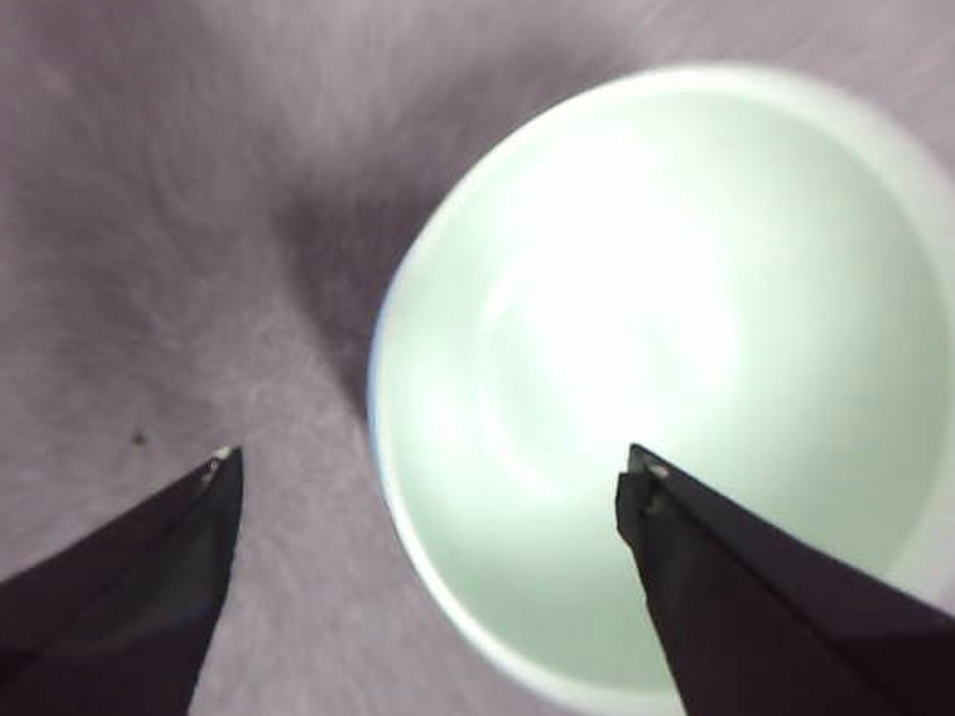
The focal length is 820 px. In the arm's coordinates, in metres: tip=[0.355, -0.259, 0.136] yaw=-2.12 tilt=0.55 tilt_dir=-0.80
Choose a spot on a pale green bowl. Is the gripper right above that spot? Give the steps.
Pale green bowl: at (712, 267)
Where the gripper would land: (397, 488)
Error right in the image ≈ 0.097 m
Error up in the image ≈ 0.062 m
Image right, in the arm's axes = (cos(yaw), sin(yaw)) = (cos(-2.12), sin(-2.12)) = (-0.522, -0.853)
Image up, in the arm's axes = (-sin(yaw), cos(yaw)) = (0.853, -0.522)
Move = error right * image right + error up * image up = 0.097 * (-0.522, -0.853) + 0.062 * (0.853, -0.522) = (0.002, -0.115) m
Goal = tip + move = (0.355, -0.259) + (0.002, -0.115) = (0.357, -0.374) m
Length of the move = sqrt(0.002^2 + (-0.115)^2) = 0.115 m
Lined up (within 0.02 m)? 0.115 >= 0.02, so no
